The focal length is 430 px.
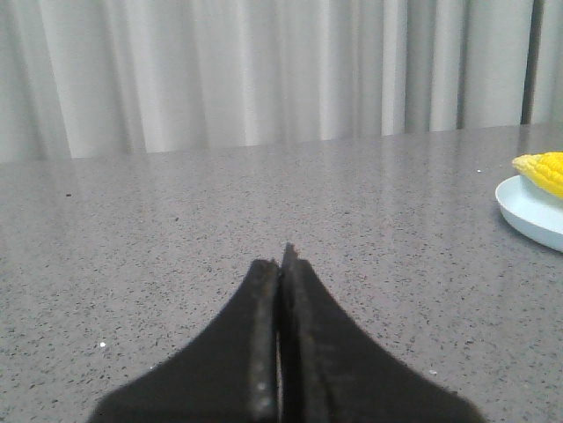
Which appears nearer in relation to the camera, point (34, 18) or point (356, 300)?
point (356, 300)

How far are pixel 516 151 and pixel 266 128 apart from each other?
0.387m

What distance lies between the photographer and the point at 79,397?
22.6cm

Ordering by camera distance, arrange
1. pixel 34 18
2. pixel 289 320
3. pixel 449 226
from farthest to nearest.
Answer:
pixel 34 18
pixel 449 226
pixel 289 320

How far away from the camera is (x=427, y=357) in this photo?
236 mm

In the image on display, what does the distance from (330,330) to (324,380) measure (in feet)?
0.054

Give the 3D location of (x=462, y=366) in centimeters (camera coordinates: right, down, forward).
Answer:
(9.4, 9.1, 22.8)

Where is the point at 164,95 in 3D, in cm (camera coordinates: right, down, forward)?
(-19.4, -15.9, 71.6)

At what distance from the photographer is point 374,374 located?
67 mm

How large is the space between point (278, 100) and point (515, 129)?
0.402 m

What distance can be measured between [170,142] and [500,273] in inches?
22.61

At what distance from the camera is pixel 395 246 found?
359mm

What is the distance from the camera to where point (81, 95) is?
71.6 centimetres

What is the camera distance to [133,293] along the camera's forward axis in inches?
12.51

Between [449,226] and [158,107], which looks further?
[158,107]

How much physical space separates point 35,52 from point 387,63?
1.890 feet

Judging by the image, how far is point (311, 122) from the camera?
759mm

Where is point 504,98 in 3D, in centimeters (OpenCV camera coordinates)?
(38.6, -16.2, 75.5)

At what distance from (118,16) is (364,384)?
29.31 inches

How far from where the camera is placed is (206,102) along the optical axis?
740 mm

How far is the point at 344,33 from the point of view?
2.338 feet

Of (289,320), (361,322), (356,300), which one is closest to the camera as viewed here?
(289,320)
